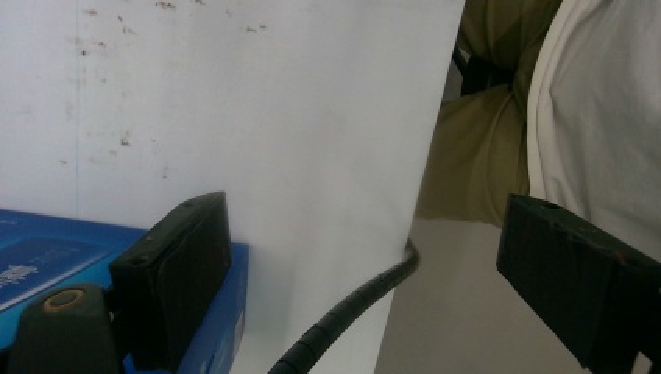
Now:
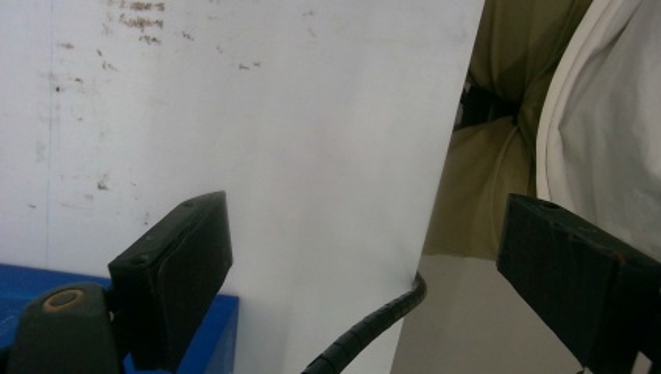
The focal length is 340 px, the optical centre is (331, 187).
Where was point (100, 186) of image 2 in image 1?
[123, 142]
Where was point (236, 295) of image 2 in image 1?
[246, 242]
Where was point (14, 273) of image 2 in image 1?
[50, 221]
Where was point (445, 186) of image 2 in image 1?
[442, 150]
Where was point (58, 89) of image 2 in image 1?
[84, 53]
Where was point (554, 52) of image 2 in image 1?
[547, 17]
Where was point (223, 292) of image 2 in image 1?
[235, 240]
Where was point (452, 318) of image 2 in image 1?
[455, 292]
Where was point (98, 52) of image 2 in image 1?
[119, 17]
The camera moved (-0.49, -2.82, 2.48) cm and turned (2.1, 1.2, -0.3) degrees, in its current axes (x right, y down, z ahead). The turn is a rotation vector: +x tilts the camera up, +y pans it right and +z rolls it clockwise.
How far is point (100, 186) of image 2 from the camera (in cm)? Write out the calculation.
Match in image 1: (123, 142)
Lens distortion: small
With the camera's turn undone = (123, 142) rotated by (-2.1, -1.2, 0.3) degrees = (114, 153)
Disparity in y = 153 - 186 = -33 px
Pixels from centre = 153 - 187 = -34 px
Depth = (focal length * move down - pixels from centre * move ahead) / disparity = (340 * (-2.82) - (-34) * 2.48) / (-33) = (-958.8 - (-84.32)) / (-33) = -874.48 / (-33) = 26.5 cm
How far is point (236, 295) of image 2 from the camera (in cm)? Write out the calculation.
Match in image 1: (246, 242)
Lens distortion: small
With the camera's turn undone = (246, 242) rotated by (-2.1, -1.2, 0.3) degrees = (237, 255)
Disparity in y = 255 - 295 = -40 px
Pixels from centre = 255 - 187 = 68 px
Depth = (focal length * move down - pixels from centre * move ahead) / disparity = (340 * (-2.82) - 68 * 2.48) / (-40) = (-958.8 - 168.64) / (-40) = -1127.44 / (-40) = 28.2 cm
